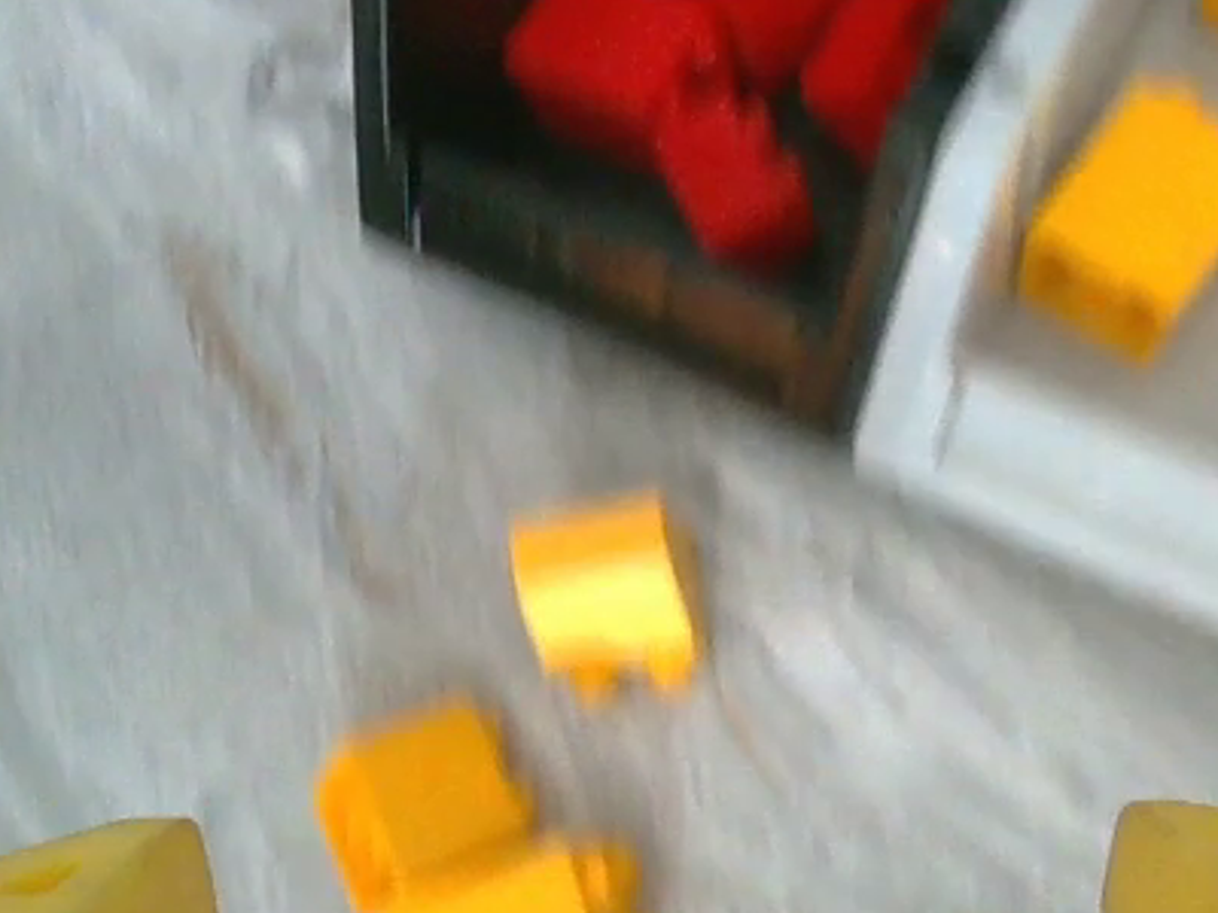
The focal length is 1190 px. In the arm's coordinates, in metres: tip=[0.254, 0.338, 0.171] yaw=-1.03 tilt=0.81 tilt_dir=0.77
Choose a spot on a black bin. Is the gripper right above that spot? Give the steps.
Black bin: pixel (464, 181)
Spot straight below the gripper: (846, 850)
Gap right in the picture ≈ -0.065 m
Gap up in the picture ≈ 0.132 m
Picture right, in the arm's axes = (cos(yaw), sin(yaw)) = (cos(-1.03), sin(-1.03)) = (0.515, -0.857)
Picture up, in the arm's axes = (-sin(yaw), cos(yaw)) = (0.857, 0.515)
Move = gap right · picture right + gap up · picture up = -0.065 · (0.515, -0.857) + 0.132 · (0.857, 0.515) = (0.080, 0.124) m
Goal = tip + move = (0.254, 0.338) + (0.080, 0.124) = (0.334, 0.462) m
Distance to move = √(0.080² + 0.124²) = 0.148 m
Lined up (within 0.02 m)? 0.148 ≥ 0.02, so no
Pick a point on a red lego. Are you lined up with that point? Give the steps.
Red lego: pixel (863, 68)
Spot straight below the gripper: (846, 850)
Gap right in the picture ≈ 0.018 m
Gap up in the picture ≈ 0.152 m
Picture right, in the arm's axes = (cos(yaw), sin(yaw)) = (cos(-1.03), sin(-1.03)) = (0.515, -0.857)
Picture up, in the arm's axes = (-sin(yaw), cos(yaw)) = (0.857, 0.515)
Move = gap right · picture right + gap up · picture up = 0.018 · (0.515, -0.857) + 0.152 · (0.857, 0.515) = (0.140, 0.063) m
Goal = tip + move = (0.254, 0.338) + (0.140, 0.063) = (0.394, 0.401) m
Distance to move = √(0.140² + 0.063²) = 0.154 m
Lined up (within 0.02 m)? 0.154 ≥ 0.02, so no
